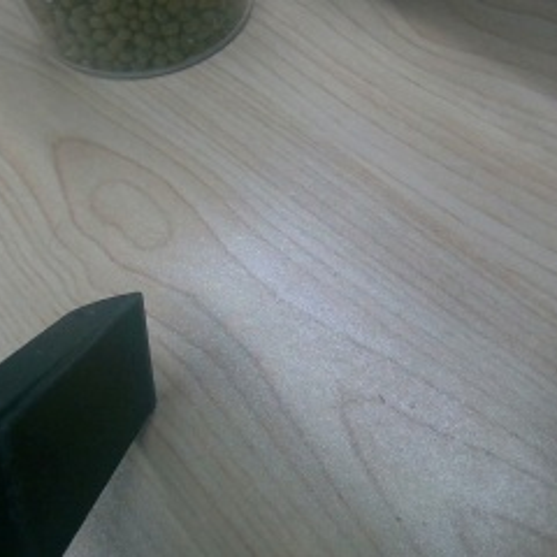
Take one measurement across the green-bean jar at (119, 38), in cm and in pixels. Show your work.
Real size ~ 4.1 cm
Endpoints: (47, 38), (230, 38)
Size in the image = 230 - 47 = 183 px
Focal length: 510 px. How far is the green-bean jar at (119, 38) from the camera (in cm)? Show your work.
Depth = focal length * real size / size in the image = 510 * 4.1 / 183 = 11.4 cm
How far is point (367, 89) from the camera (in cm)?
11.6
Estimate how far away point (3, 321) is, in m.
0.089
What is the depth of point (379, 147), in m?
0.108
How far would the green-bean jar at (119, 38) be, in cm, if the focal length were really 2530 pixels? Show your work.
Depth = focal length * real size / size in the image = 2530 * 4.1 / 183 = 56.7 cm
